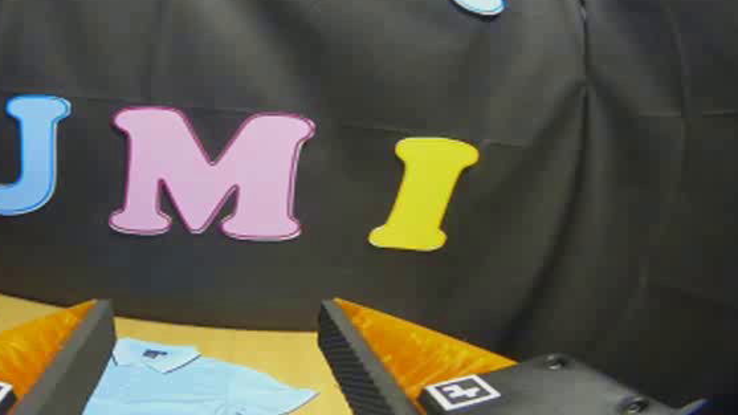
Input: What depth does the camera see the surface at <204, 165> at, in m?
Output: 0.696
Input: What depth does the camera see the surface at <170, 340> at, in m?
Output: 0.790
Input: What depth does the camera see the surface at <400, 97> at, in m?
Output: 0.785
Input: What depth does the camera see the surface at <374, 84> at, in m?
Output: 0.757
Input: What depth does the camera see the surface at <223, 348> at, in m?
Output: 0.828
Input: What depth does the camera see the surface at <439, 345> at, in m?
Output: 0.119
